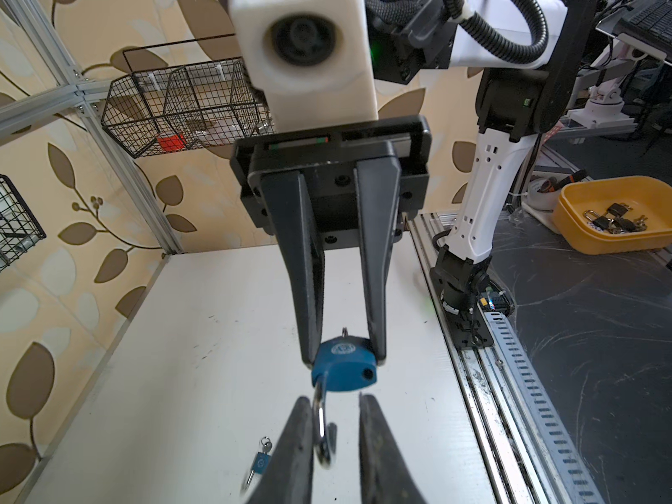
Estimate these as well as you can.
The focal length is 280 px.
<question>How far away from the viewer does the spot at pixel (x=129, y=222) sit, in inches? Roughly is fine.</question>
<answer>I'd estimate 29 inches.</answer>
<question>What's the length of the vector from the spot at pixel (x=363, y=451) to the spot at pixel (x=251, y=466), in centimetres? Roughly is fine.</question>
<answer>Close to 47 centimetres.</answer>
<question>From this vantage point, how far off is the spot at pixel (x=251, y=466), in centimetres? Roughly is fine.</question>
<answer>About 43 centimetres from the camera.</answer>
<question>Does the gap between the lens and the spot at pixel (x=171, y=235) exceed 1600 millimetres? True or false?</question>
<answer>false</answer>
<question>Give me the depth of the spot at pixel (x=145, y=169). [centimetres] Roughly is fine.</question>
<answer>Around 75 centimetres.</answer>
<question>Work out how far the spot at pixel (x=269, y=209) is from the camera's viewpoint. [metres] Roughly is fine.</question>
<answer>The depth is 0.13 metres.</answer>
